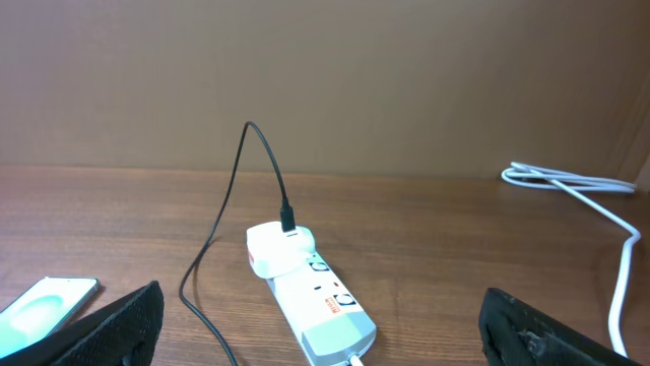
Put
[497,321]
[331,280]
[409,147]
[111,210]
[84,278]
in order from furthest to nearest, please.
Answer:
1. [409,147]
2. [111,210]
3. [84,278]
4. [331,280]
5. [497,321]

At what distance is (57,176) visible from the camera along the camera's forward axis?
62.5cm

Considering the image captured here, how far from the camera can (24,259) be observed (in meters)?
0.401

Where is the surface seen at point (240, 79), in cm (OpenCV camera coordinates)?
(-14.3, -17.9, 57.7)

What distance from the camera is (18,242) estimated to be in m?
0.434

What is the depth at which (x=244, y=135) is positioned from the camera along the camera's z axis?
0.586 m

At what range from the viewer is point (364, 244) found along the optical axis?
0.433 m

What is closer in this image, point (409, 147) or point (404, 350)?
point (404, 350)

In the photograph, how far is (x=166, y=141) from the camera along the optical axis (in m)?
0.638

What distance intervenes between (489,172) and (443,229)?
0.230 metres

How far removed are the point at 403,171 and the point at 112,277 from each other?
0.494 metres

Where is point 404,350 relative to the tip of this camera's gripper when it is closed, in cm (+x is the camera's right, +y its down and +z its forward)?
(7.4, 11.5, 19.7)

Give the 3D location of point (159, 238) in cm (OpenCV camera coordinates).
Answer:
(-21.8, 7.6, 44.2)

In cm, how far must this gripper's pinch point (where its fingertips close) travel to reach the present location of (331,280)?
25.4

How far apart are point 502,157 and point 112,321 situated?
663 millimetres

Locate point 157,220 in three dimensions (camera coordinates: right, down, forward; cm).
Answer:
(-24.2, 5.7, 48.6)

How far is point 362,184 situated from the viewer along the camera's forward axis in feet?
1.962

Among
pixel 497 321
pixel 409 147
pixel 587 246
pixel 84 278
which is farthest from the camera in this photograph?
pixel 409 147

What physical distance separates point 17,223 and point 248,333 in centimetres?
41.9

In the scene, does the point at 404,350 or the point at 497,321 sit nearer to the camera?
the point at 497,321

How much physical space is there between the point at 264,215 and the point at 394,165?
27.4cm

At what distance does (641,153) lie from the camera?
58.5 cm

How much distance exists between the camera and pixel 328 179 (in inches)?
24.42

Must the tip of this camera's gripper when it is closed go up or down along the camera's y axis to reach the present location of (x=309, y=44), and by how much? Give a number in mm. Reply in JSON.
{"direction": "up", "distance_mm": 262}

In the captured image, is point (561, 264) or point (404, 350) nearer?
point (404, 350)

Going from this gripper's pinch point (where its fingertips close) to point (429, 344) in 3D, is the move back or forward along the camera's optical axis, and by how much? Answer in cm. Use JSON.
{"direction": "forward", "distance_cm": 20.2}

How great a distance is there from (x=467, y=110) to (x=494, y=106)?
44mm
